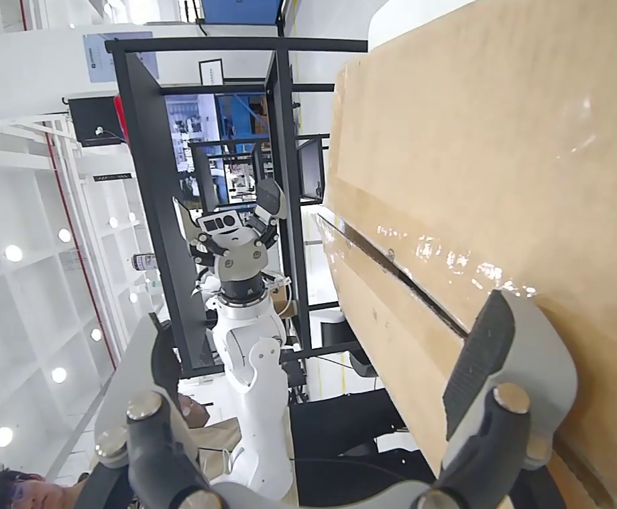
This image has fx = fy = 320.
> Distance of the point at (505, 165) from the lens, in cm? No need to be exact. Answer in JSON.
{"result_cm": 10}
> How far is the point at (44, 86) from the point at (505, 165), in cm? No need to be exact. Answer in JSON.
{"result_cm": 423}
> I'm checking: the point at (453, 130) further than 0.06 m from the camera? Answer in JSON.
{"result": true}
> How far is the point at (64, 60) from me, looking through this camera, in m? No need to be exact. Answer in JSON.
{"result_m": 3.06}
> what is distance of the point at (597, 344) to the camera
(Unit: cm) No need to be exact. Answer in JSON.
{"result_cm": 7}
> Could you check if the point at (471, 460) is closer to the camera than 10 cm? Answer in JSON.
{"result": true}
